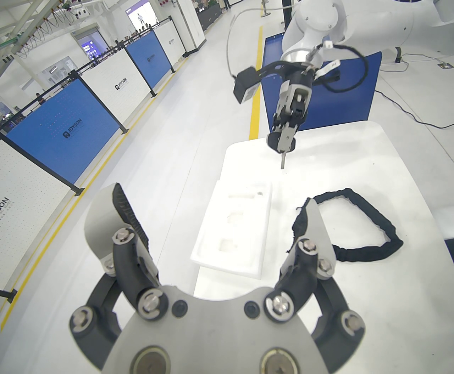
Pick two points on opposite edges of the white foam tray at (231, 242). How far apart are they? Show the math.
Actual size: about 20.4 cm
Edges: (202, 221), (267, 231)
Apparent size = sqrt((267 - 202)^2 + (231 - 221)^2) = 66 px
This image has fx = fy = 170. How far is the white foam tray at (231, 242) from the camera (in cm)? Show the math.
Depth = focal length * actual size / apparent size = 170 * 20.4 / 66 = 52.5 cm
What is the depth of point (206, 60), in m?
4.194
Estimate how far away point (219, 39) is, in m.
5.084
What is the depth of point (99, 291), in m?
0.077
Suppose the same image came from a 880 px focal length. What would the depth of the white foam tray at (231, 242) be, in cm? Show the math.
Depth = focal length * actual size / apparent size = 880 * 20.4 / 66 = 272.0 cm
